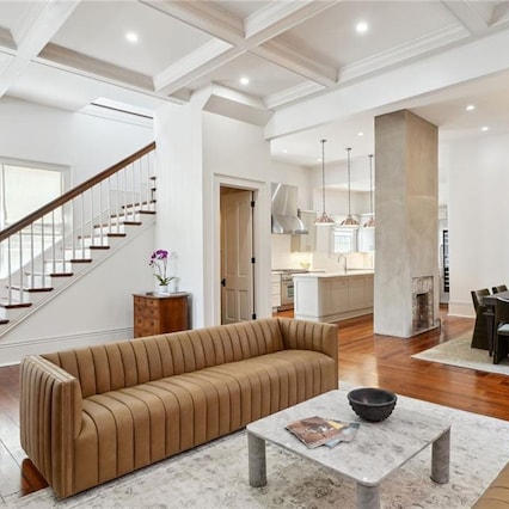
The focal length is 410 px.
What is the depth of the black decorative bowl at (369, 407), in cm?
221.9
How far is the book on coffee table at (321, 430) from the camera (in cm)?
207.8
